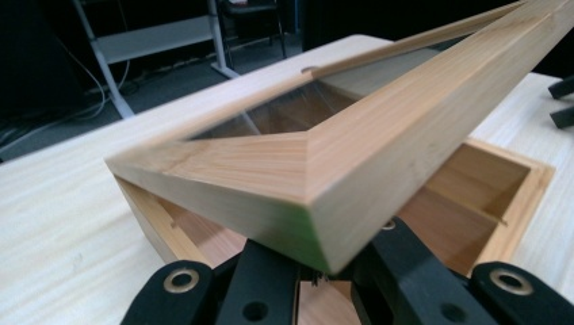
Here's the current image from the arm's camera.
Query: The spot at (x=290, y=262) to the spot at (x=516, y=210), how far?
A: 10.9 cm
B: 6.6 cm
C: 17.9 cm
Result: C: 17.9 cm
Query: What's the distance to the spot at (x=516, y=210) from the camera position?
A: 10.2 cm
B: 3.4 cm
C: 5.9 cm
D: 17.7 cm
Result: D: 17.7 cm
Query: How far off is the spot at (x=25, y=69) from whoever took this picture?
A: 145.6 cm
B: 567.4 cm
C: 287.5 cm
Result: A: 145.6 cm
